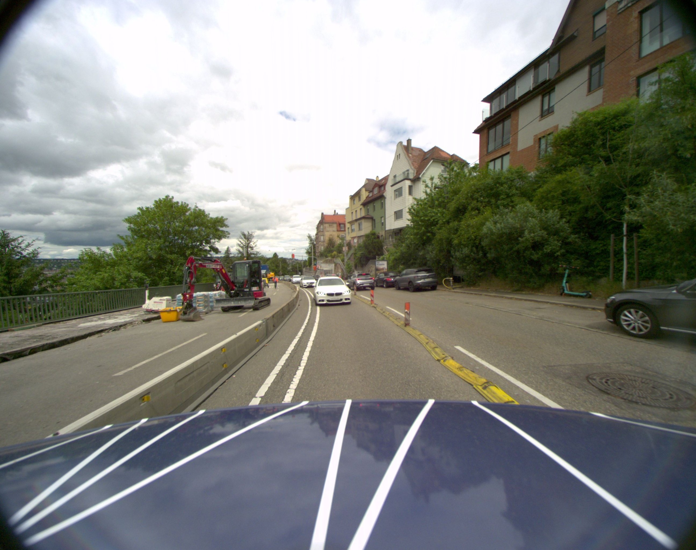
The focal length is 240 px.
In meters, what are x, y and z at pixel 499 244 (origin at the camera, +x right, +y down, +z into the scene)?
(7.46, -1.66, 12.16)

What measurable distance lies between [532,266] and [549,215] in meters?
2.26

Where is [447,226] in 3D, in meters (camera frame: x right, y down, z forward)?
(6.89, -3.59, 17.18)

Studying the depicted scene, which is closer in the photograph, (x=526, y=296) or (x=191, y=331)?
(x=191, y=331)

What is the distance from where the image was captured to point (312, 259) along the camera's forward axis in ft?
253

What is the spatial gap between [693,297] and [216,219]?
27.1 meters

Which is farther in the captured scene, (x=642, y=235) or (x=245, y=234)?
(x=245, y=234)

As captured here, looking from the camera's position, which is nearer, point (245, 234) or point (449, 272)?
point (449, 272)

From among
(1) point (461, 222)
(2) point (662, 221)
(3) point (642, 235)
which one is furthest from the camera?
(1) point (461, 222)

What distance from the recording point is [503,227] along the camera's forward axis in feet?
36.6

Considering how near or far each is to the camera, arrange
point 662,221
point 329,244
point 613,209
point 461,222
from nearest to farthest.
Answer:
point 662,221 → point 613,209 → point 461,222 → point 329,244

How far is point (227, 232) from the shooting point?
989 inches

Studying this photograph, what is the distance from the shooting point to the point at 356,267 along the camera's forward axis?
47.0m

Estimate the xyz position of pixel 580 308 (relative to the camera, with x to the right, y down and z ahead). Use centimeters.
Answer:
(727, 98, 771)

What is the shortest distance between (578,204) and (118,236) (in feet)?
104

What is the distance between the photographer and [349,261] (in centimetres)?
4491

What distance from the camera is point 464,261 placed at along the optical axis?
15897mm

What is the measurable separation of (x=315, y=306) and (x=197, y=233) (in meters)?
16.1

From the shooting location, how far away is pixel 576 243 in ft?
30.9

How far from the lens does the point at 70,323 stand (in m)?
9.49

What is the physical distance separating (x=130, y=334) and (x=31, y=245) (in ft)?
70.1

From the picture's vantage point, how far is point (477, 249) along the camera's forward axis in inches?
604

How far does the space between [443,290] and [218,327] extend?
13.4 metres
